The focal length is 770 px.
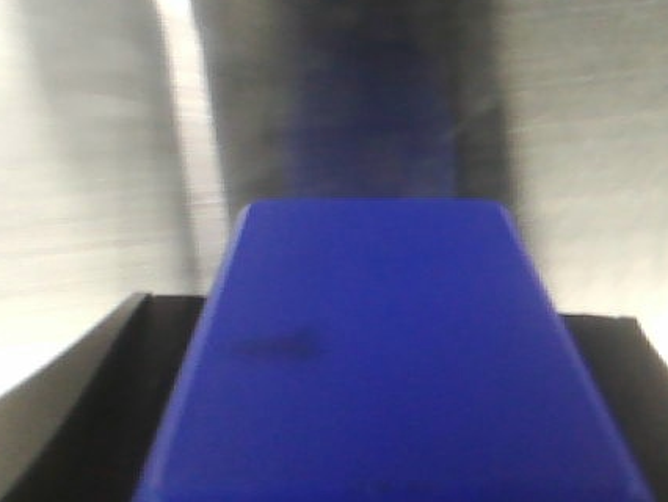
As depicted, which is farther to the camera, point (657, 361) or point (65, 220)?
point (65, 220)

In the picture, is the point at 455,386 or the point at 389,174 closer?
the point at 455,386

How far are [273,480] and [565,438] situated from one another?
0.027 m

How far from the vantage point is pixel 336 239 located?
4.20 inches

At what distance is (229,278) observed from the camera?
0.319ft

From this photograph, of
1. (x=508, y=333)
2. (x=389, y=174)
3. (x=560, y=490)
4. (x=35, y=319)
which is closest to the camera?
(x=560, y=490)

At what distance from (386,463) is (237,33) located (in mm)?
129

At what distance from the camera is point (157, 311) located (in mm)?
110

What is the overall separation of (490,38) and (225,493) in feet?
0.444

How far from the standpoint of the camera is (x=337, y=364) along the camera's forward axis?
3.26 inches

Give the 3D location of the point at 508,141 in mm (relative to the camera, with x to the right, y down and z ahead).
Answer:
(42, -26, 185)

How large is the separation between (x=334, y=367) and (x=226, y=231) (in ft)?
0.360

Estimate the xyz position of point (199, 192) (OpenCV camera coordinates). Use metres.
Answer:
(-0.033, -0.014, 0.191)

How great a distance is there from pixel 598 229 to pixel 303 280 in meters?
0.116

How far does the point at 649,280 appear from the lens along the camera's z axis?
0.636 feet

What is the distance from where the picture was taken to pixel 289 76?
17.6 cm

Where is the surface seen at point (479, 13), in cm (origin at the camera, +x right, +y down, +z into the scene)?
(3.3, -5.4, 17.3)

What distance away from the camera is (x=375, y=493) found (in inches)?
2.63

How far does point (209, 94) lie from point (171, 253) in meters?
0.041

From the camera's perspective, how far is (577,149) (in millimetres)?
184

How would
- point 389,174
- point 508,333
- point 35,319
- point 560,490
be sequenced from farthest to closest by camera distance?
point 35,319 → point 389,174 → point 508,333 → point 560,490

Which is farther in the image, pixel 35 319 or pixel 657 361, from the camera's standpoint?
pixel 35 319

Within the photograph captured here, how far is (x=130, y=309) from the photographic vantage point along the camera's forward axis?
10.9 centimetres
